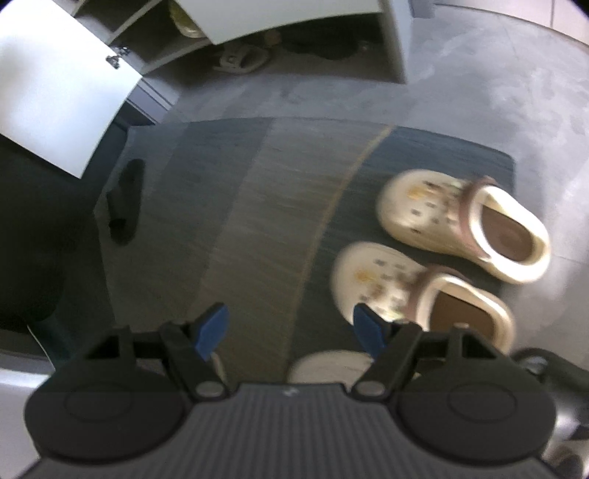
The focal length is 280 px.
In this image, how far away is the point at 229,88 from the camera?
0.679m

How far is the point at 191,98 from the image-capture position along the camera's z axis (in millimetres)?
750

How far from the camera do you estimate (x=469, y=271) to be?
12.68 inches

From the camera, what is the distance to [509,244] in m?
0.274

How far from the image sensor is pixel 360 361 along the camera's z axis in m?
0.319

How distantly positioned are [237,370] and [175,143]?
607mm

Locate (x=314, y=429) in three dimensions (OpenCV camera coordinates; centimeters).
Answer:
(0.5, 3.7, 4.5)

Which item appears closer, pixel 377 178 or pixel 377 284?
pixel 377 284

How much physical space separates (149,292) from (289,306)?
34.4 cm

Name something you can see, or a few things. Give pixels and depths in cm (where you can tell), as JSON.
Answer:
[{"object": "dark striped mat", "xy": [279, 205], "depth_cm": 47.8}, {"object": "white shoe cabinet", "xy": [62, 96]}]

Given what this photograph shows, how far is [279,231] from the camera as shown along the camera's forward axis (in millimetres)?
462

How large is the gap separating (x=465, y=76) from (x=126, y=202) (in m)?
0.887

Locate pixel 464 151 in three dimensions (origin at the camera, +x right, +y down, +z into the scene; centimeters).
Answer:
(28.8, -15.4, 37.2)

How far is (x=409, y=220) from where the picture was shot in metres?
0.333

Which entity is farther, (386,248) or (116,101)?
(116,101)

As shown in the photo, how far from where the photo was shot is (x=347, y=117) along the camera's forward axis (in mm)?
487

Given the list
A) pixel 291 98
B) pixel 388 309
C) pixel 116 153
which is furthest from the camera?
pixel 116 153

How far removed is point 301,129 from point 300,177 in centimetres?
11.5
